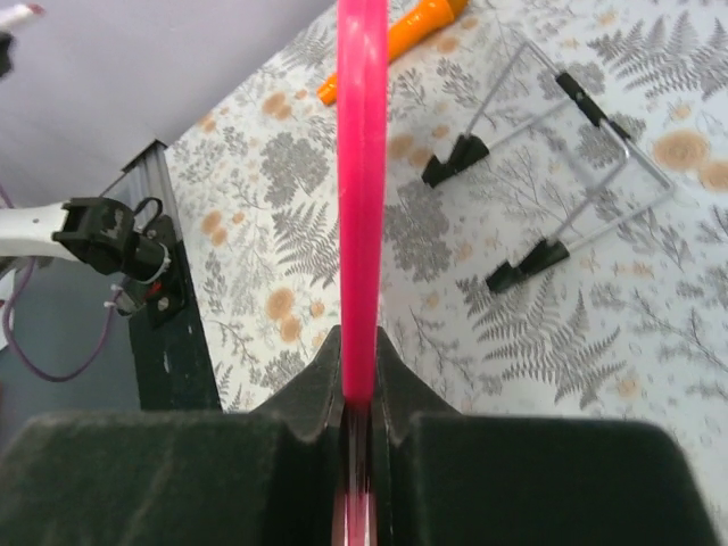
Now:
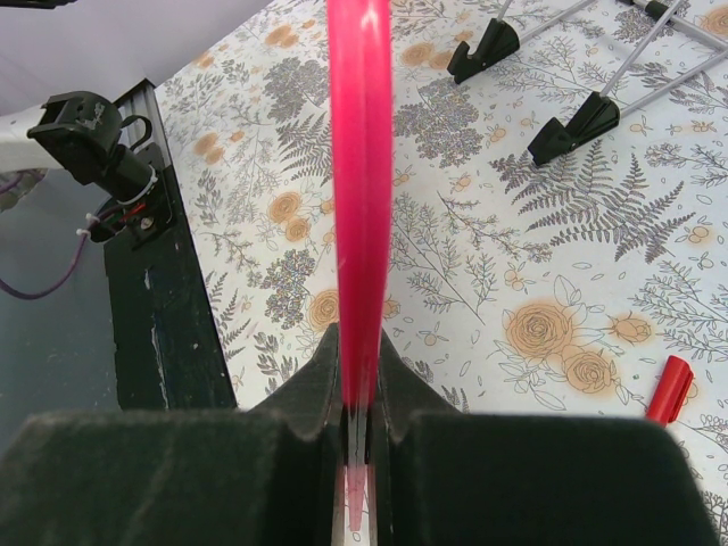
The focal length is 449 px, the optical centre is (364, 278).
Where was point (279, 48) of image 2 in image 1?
[274, 119]
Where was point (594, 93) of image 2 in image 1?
[541, 241]
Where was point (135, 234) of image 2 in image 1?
[154, 314]
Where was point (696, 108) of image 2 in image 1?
[639, 248]
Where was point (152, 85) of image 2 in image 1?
[163, 145]
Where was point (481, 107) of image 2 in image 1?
[452, 218]
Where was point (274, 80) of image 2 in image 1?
[270, 157]
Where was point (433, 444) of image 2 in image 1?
on the gripper
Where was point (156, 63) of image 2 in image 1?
[164, 125]
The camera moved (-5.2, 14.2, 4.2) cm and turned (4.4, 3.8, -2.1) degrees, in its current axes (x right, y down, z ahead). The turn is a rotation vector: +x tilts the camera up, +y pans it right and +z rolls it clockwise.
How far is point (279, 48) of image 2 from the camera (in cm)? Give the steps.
In image 1: (274, 119)
Lens distortion: small
Corrected for the turn = (274, 119) rotated by (-4.4, -3.8, 2.1) degrees = (250, 151)
Disparity in y = 151 - 48 = 103 px
Pixels from centre = 151 - 278 = -127 px
Depth = (focal length * move down - pixels from centre * move ahead) / disparity = (449 * 14.2 - (-127) * 4.2) / 103 = (6375.8 - (-533.4)) / 103 = 6909.2 / 103 = 67.1 cm
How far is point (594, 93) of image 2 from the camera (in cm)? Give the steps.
In image 1: (541, 241)
Lens distortion: small
Corrected for the turn = (541, 241) rotated by (-4.4, -3.8, 2.1) degrees = (508, 282)
Disparity in y = 282 - 93 = 189 px
Pixels from centre = 282 - 278 = 4 px
Depth = (focal length * move down - pixels from centre * move ahead) / disparity = (449 * 14.2 - 4 * 4.2) / 189 = (6375.8 - 16.8) / 189 = 6359 / 189 = 33.6 cm
